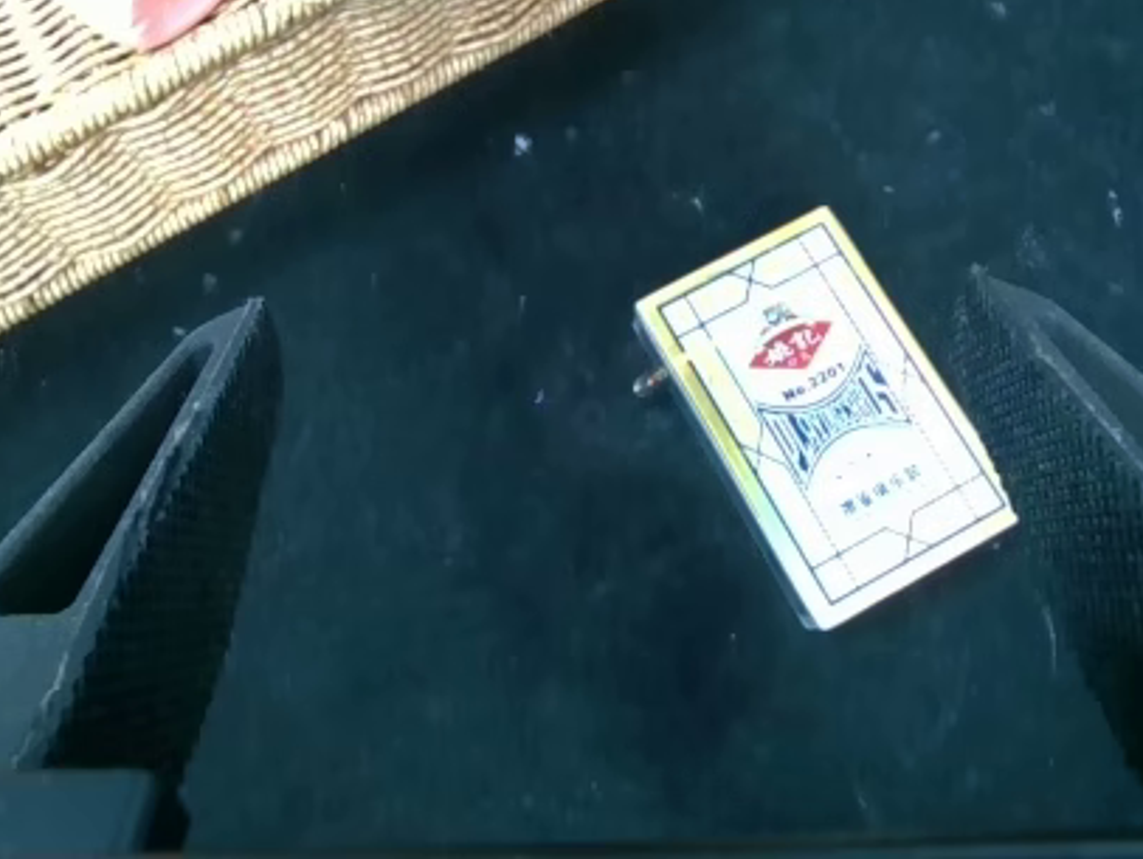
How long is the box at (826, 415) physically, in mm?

97 millimeters

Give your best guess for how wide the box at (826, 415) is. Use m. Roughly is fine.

0.06 meters

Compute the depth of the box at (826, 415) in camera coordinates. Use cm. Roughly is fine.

24 centimeters

